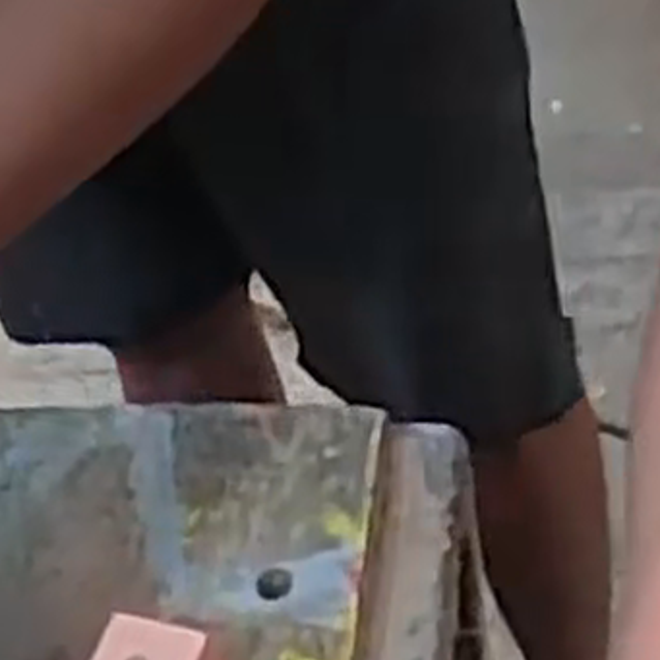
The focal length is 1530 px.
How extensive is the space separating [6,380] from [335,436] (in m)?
0.373

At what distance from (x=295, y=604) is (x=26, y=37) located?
8.32 inches

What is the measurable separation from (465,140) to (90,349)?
26.2 centimetres

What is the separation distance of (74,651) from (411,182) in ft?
1.009

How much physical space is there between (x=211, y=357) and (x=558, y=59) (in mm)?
826

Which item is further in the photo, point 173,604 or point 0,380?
point 0,380

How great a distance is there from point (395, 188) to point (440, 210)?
0.027m

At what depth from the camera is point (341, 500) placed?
504 mm

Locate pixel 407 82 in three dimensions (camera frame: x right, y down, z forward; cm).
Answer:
(3.4, -10.9, 67.2)

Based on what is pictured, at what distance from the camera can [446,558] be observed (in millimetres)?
521

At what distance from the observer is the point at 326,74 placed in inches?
25.96

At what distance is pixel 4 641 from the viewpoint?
495mm

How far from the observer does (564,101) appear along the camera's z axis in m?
1.595

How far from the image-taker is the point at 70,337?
83.5 centimetres

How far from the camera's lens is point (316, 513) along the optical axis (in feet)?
1.662

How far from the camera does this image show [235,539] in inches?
19.72

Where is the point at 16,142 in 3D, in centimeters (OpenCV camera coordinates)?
(-6.9, -4.2, 34.4)

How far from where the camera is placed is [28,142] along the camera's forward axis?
1.146ft

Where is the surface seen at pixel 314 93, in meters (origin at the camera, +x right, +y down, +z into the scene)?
(-0.006, -0.103, 0.667)
